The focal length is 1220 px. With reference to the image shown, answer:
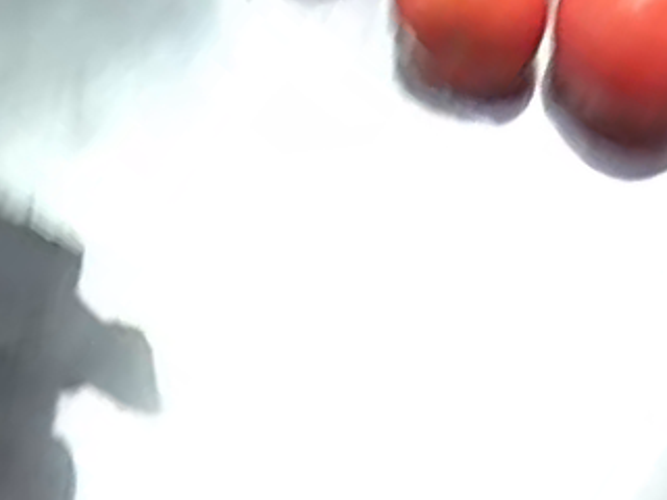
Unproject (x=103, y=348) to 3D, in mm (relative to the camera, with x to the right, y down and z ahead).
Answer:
(-88, 38, 489)

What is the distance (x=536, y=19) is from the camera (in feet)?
1.58

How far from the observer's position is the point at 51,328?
0.48 meters

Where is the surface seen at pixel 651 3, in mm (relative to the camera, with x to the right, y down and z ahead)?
(125, -97, 464)

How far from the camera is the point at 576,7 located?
476 millimetres

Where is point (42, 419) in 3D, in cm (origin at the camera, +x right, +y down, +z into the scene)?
(-10.8, 6.3, 47.7)

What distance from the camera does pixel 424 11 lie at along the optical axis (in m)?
0.49

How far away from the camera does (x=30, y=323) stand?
476mm

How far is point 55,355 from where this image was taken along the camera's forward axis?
47.9 cm

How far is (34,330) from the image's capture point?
477 mm

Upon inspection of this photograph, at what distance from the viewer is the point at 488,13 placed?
0.48 m

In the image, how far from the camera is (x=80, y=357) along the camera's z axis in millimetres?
485
